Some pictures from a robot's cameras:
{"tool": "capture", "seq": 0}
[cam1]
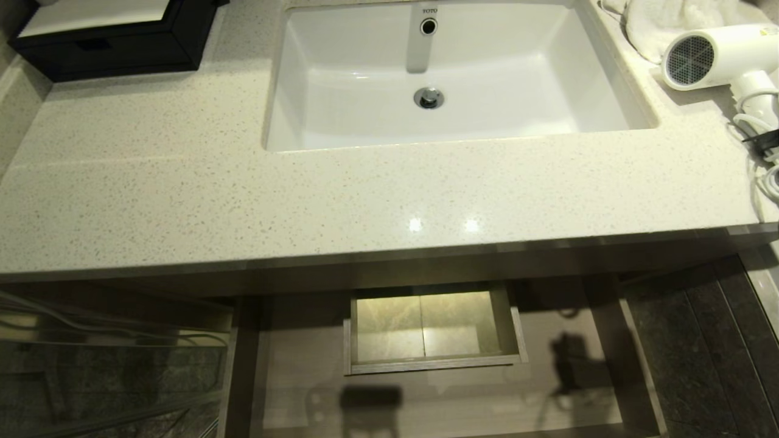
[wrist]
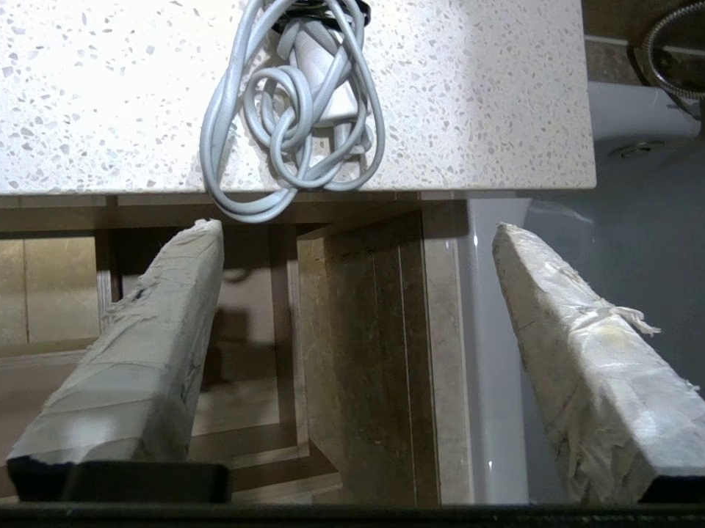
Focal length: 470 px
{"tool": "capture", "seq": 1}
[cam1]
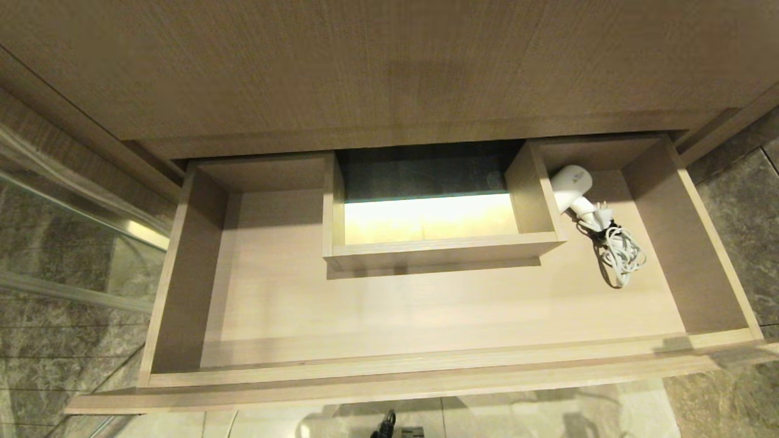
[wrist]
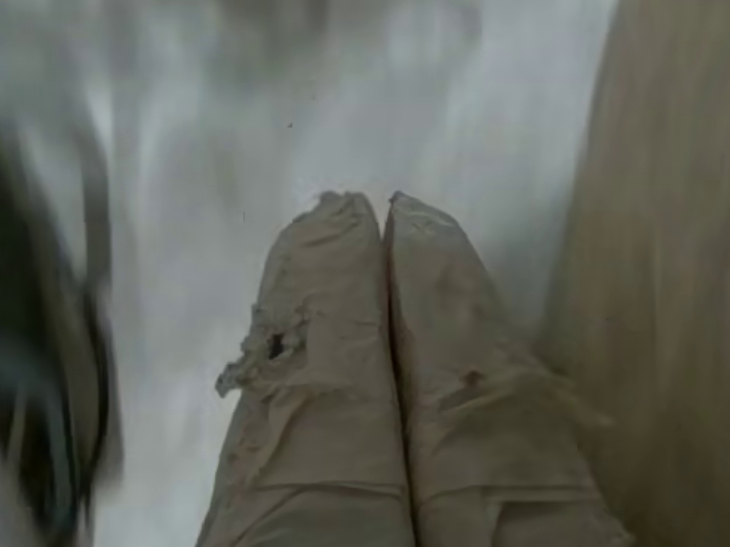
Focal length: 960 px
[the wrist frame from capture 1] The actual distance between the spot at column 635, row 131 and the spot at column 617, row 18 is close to 7.9cm.
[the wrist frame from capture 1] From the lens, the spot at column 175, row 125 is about 65.7cm away.
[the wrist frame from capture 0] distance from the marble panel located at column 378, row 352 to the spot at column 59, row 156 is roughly 56.5cm
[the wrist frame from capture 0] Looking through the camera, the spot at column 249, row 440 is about 78.0cm away.
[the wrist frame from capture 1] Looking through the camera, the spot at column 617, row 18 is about 66.1cm away.
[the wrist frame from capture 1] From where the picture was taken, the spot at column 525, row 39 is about 65.9cm away.
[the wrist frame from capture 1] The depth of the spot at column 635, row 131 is 65.1cm.
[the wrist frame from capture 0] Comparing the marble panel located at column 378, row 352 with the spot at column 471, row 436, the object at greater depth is the marble panel located at column 378, row 352.
